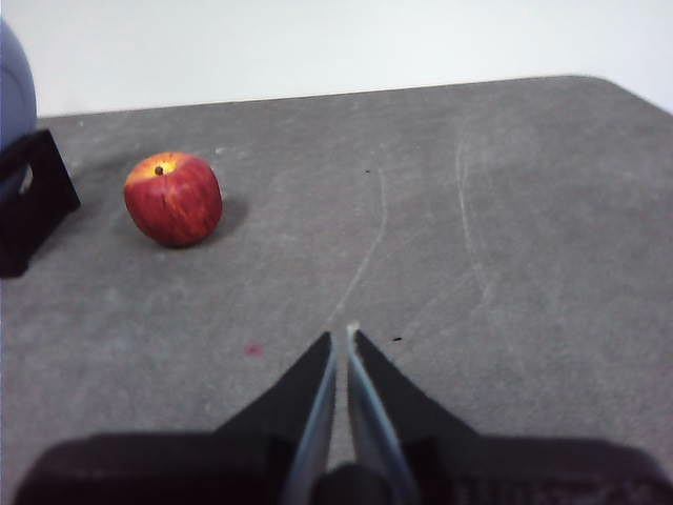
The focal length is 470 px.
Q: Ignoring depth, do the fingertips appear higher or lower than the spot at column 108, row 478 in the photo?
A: In the photo, the fingertips appear higher than the spot at column 108, row 478.
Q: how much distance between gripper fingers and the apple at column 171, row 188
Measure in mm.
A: My estimate: 270 mm.
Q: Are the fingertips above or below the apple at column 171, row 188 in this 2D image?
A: In the 2D image, the fingertips are below the apple at column 171, row 188.
